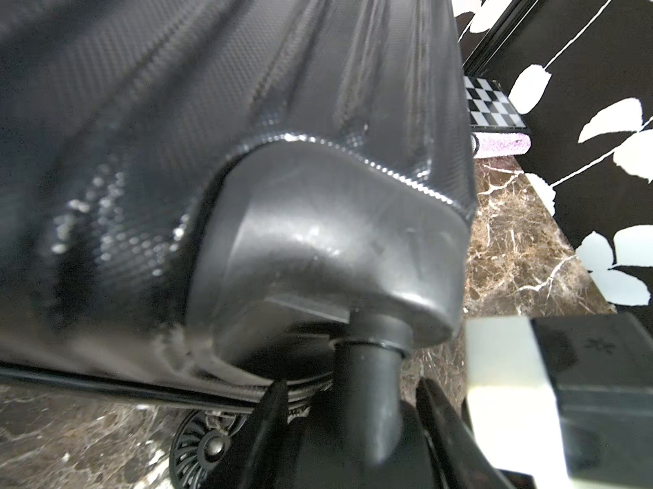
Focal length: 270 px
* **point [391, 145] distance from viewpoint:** 66 mm
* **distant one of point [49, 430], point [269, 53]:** point [49, 430]
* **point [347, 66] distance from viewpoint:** 71 mm
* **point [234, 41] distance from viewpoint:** 66 mm
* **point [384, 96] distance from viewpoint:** 70 mm
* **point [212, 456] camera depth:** 207 mm
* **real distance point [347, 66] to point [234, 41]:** 28 mm
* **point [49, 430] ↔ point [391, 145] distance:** 265 mm
